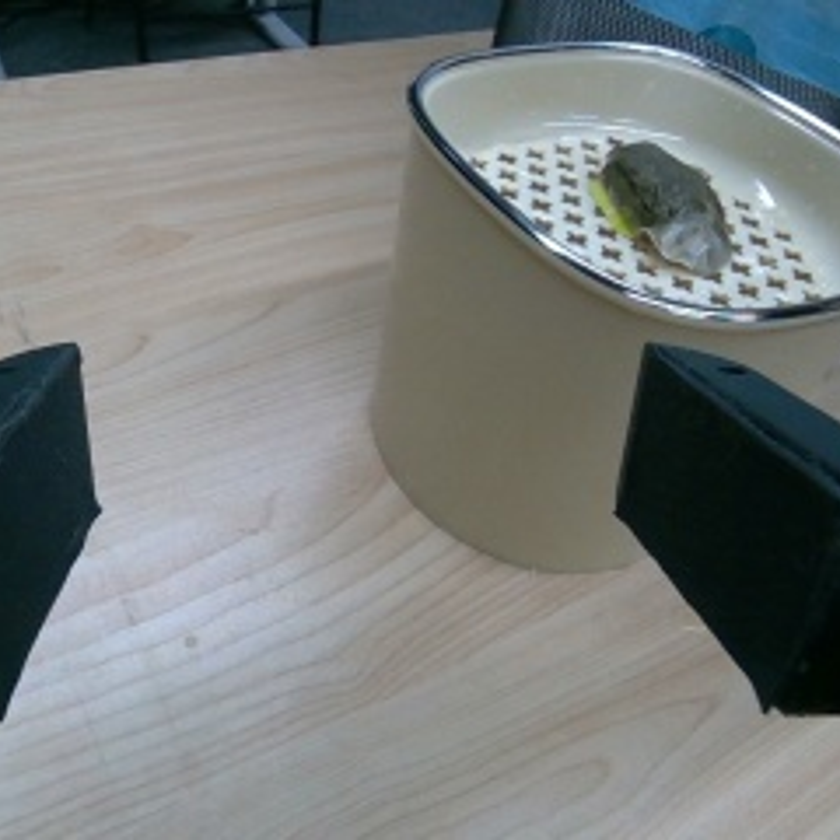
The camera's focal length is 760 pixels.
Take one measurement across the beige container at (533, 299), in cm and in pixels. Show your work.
Actual span ≈ 18.5 cm
Opposite edges: (384, 454), (768, 96)
Span in pixels = √((768 − 384)² + (454 − 96)²) = 525 px
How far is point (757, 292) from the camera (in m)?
0.23
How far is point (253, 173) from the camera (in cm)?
42.8
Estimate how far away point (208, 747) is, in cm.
22.1
